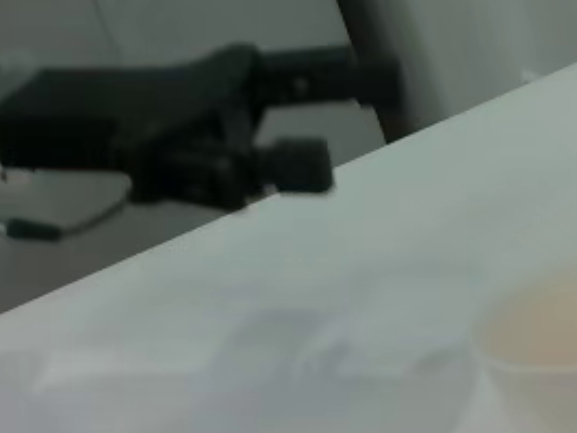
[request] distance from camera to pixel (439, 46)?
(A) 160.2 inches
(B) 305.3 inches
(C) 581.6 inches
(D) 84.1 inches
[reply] (D)
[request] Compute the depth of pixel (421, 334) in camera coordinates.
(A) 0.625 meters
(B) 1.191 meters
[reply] (A)
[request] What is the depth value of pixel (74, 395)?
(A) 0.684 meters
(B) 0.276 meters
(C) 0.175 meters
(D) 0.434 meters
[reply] (A)
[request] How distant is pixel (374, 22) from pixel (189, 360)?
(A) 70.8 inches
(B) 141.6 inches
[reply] (A)
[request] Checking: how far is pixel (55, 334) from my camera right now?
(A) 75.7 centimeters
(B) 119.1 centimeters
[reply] (A)
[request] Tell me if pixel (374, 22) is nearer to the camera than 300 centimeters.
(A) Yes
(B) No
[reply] (A)
